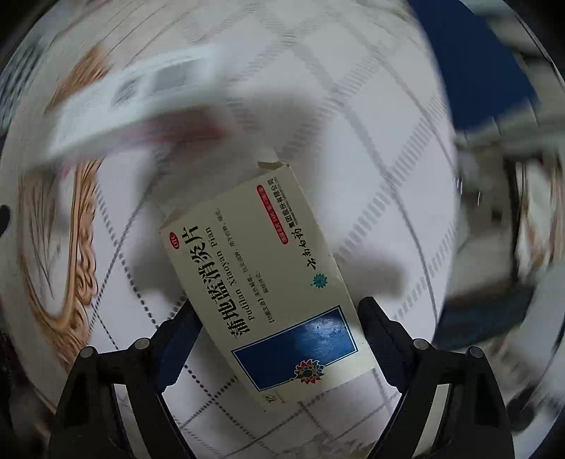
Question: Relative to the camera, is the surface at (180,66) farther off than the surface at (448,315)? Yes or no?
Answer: no

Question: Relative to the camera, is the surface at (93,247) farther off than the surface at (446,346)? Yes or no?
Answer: no

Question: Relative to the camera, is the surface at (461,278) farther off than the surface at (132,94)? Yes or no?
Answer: yes

